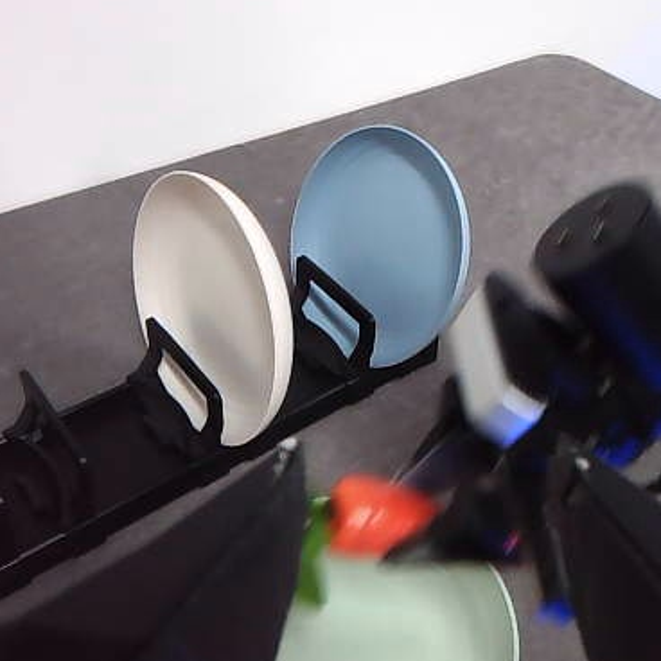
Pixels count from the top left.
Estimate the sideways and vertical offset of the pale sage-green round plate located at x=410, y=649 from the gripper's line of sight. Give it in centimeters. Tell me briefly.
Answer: Approximately 1.2 cm left and 31.3 cm down.
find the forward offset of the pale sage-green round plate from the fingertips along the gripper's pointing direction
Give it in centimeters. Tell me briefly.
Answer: 28.9 cm in the pointing direction.
